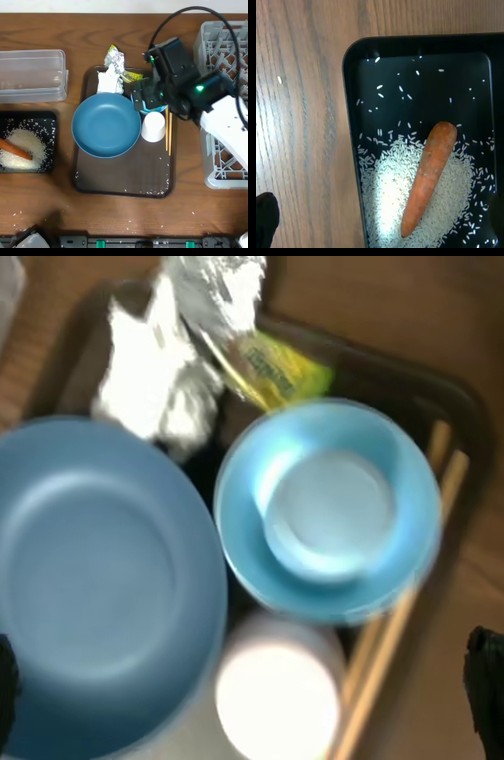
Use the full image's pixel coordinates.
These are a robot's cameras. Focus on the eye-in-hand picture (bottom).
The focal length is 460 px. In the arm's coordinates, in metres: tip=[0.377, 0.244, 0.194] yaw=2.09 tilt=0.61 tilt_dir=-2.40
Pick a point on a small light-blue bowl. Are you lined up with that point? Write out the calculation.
Small light-blue bowl: at (326, 508)
Going straight down, the gripper lands at: (274, 615)
Error right in the image ≈ 0.026 m
Error up in the image ≈ 0.052 m
Image right, in the arm's axes = (cos(yaw), sin(yaw)) = (cos(2.09), sin(2.09)) = (-0.496, 0.868)
Image up, in the arm's axes = (-sin(yaw), cos(yaw)) = (-0.868, -0.496)
Move = error right × image right + error up × image up = 0.026 × (-0.496, 0.868) + 0.052 × (-0.868, -0.496) = (-0.058, -0.003) m
Goal = tip + move = (0.377, 0.244) + (-0.058, -0.003) = (0.319, 0.241) m
Distance to move = √((-0.058)² + (-0.003)²) = 0.058 m
Lined up (within 0.02 m)? 0.058 ≥ 0.02, so no
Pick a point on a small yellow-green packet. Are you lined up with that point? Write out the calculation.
Small yellow-green packet: at (278, 366)
Going straight down, the gripper lands at: (274, 615)
Error right in the image ≈ 0.001 m
Error up in the image ≈ 0.159 m
Image right, in the arm's axes = (cos(yaw), sin(yaw)) = (cos(2.09), sin(2.09)) = (-0.496, 0.868)
Image up, in the arm's axes = (-sin(yaw), cos(yaw)) = (-0.868, -0.496)
Move = error right × image right + error up × image up = 0.001 × (-0.496, 0.868) + 0.159 × (-0.868, -0.496) = (-0.139, -0.078) m
Goal = tip + move = (0.377, 0.244) + (-0.139, -0.078) = (0.238, 0.166) m
Distance to move = √((-0.139)² + (-0.078)²) = 0.159 m
Lined up (within 0.02 m)? 0.159 ≥ 0.02, so no
